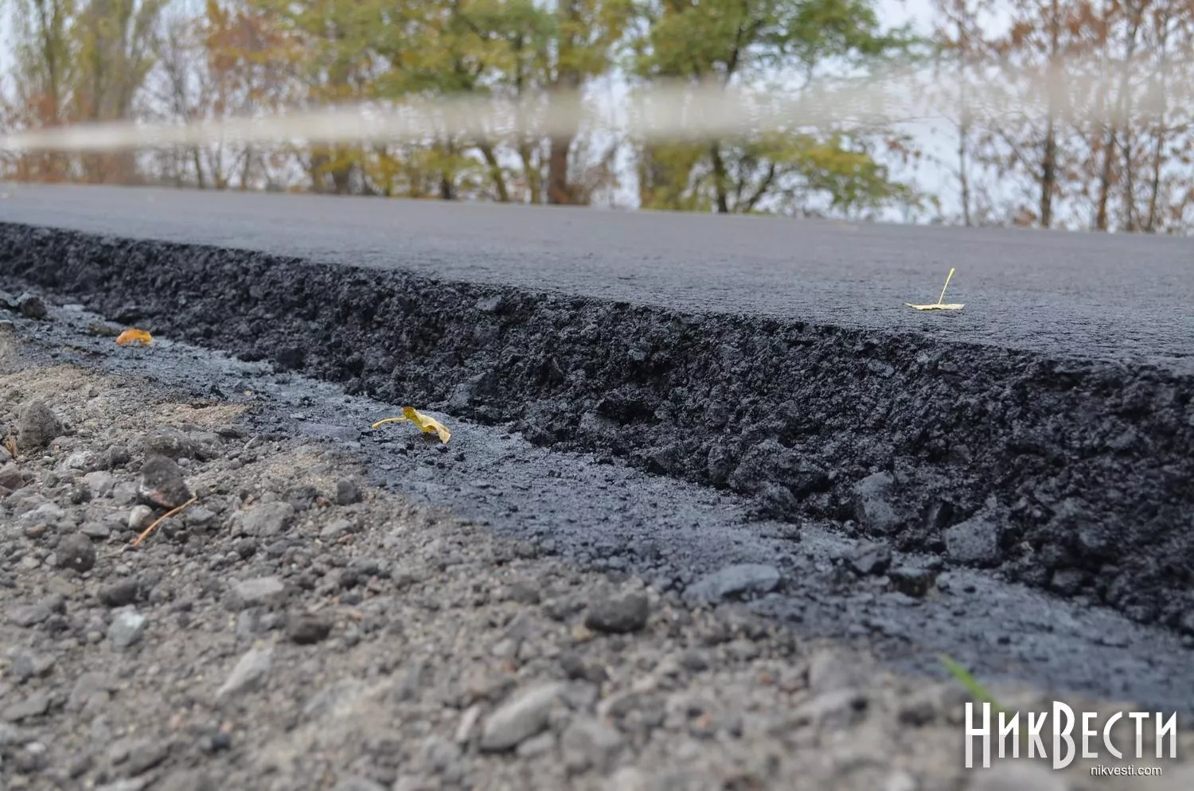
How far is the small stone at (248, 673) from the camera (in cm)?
53.8
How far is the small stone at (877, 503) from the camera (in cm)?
62.5
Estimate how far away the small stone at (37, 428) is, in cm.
75.8
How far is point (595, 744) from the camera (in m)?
0.462
